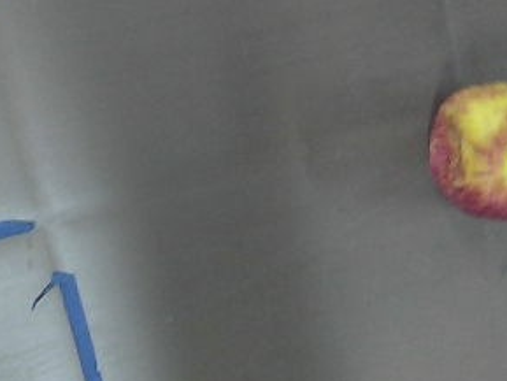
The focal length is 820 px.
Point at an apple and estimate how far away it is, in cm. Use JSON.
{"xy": [506, 150], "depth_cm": 39.3}
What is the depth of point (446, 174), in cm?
41.3
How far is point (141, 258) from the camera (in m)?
0.460
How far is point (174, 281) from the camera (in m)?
0.463
